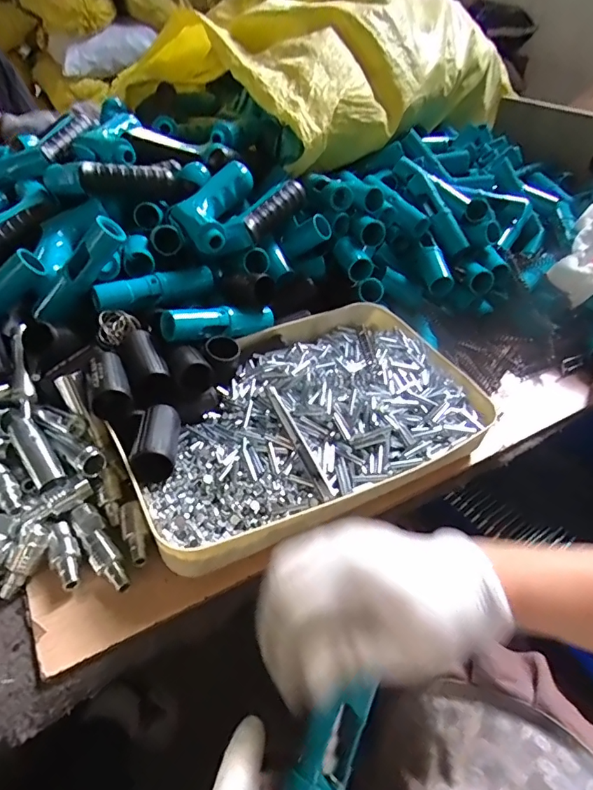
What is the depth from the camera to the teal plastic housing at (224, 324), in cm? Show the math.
Opposite edges: (159, 327), (274, 319)
Actual size across the view: about 11.7 cm
Apparent size = sqrt((274 - 159)^2 + (327 - 319)^2) = 115 px
Focal length: about 480 px
Depth = focal length * actual size / apparent size = 480 * 11.7 / 115 = 48.8 cm
